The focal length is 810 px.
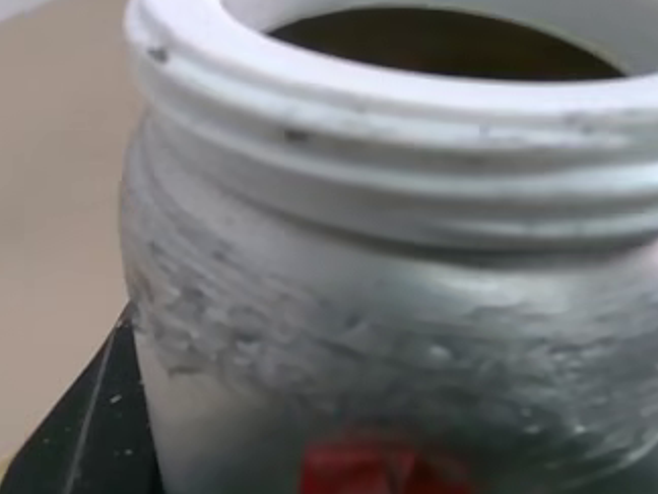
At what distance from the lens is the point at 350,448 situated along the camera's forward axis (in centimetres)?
5.5

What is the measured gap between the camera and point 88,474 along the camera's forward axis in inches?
2.42

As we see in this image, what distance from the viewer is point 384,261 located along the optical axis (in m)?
0.053

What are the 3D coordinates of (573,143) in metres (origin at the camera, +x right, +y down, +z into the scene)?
(0.015, -0.006, 0.051)

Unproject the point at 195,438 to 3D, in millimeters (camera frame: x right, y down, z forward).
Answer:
(-9, 14, 56)

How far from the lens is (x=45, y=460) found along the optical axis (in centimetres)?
6.3

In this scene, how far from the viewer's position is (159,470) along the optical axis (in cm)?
6.3

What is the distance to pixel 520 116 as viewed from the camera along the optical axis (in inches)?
2.00

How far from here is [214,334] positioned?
0.179 ft

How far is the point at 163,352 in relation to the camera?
56mm

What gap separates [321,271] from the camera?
0.053 metres
